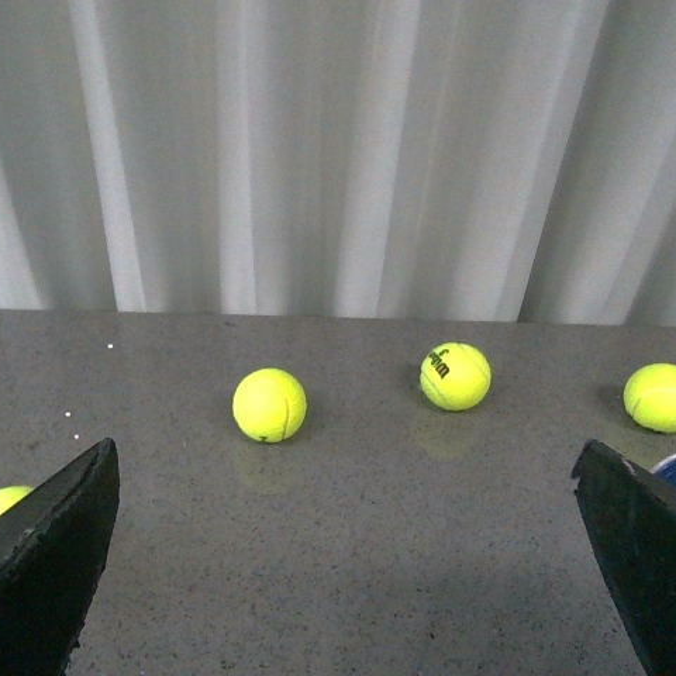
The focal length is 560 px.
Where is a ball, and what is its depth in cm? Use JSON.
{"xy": [664, 395], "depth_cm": 53.6}
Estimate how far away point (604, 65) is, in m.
0.611
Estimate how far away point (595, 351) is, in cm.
70.0
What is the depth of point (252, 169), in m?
0.623
